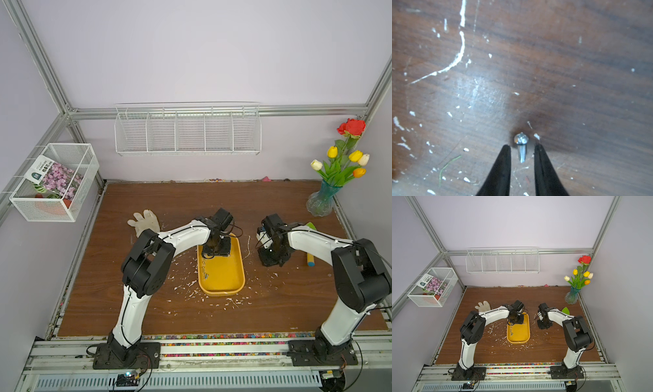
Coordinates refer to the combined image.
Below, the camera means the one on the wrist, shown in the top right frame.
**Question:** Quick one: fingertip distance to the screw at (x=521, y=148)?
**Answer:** 0.4 centimeters.

